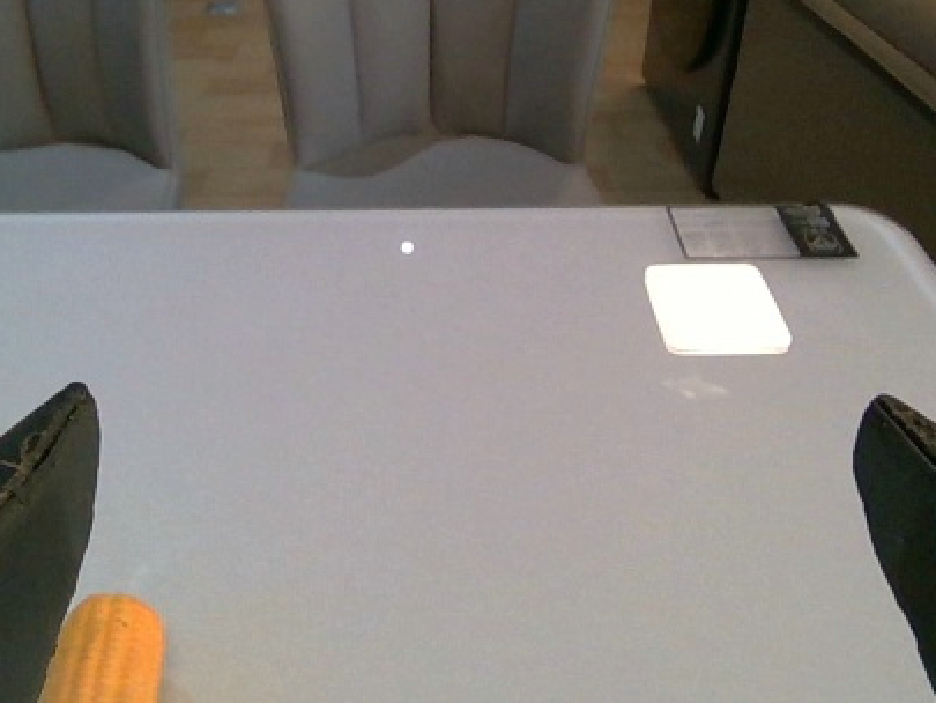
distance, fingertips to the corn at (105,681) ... 35.2 cm
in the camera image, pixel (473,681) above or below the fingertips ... below
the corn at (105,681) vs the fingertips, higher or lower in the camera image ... lower
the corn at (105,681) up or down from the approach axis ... down
